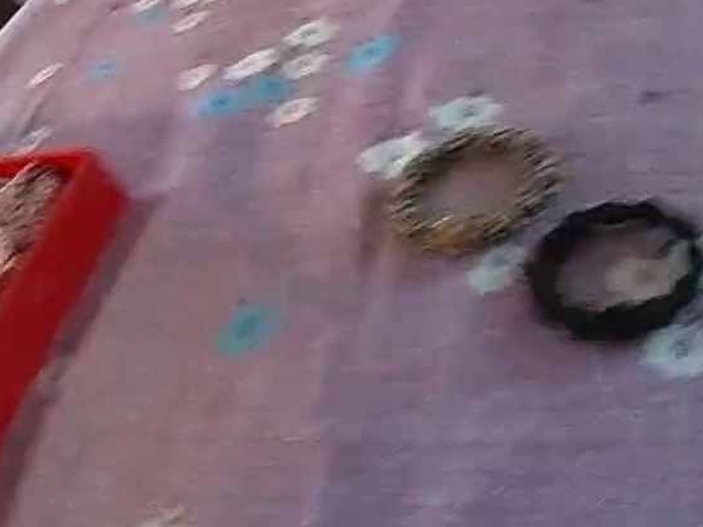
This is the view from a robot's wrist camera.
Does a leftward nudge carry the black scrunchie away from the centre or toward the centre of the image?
Toward the centre.
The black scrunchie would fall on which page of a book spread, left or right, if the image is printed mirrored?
Left.
